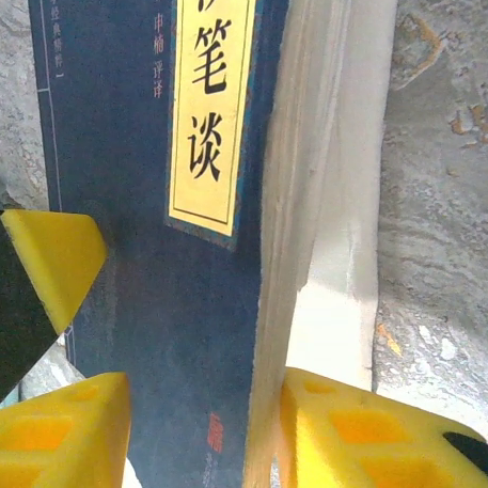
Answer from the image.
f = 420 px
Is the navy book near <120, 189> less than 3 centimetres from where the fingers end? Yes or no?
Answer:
no
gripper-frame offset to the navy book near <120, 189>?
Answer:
2.5 centimetres to the left, 2.7 centimetres up, 5.8 centimetres forward
